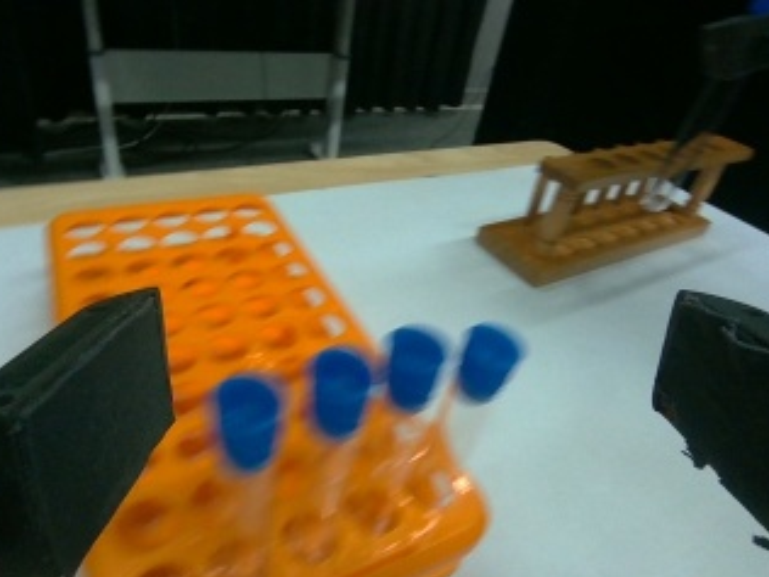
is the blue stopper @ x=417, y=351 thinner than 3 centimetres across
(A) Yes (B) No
(A)
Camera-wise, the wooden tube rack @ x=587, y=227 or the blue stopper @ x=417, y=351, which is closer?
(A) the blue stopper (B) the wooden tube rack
(A)
